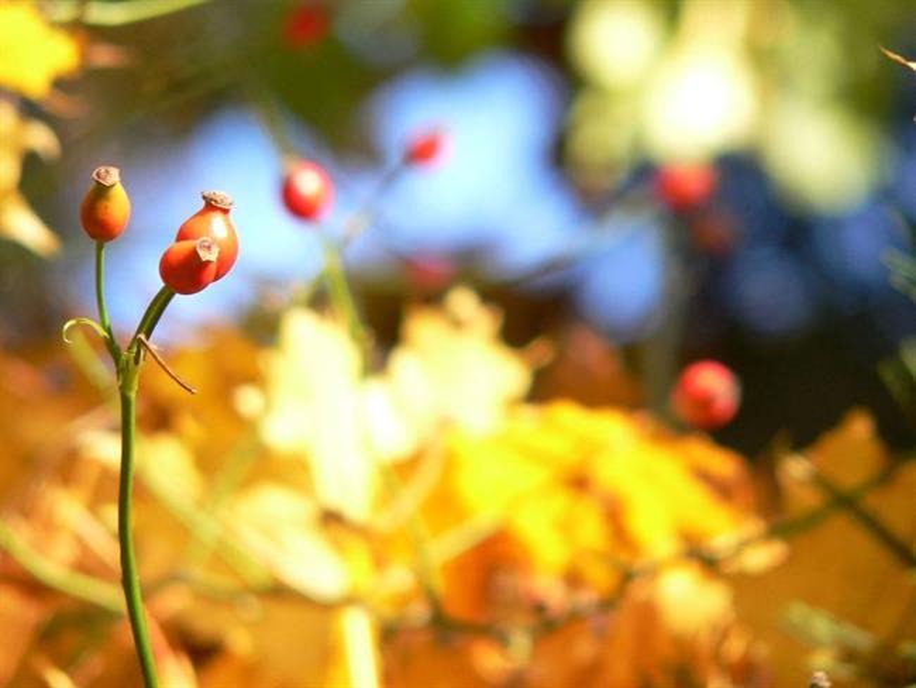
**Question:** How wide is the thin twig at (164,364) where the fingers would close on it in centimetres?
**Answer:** 0.1

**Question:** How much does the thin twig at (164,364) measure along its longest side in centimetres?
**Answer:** 1.2

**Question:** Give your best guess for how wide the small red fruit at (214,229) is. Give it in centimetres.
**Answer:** 0.9

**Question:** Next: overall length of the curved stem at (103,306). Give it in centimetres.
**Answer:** 2.0

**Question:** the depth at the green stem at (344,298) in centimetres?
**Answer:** 47.7

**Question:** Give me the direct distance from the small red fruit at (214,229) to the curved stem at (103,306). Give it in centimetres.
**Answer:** 2.2

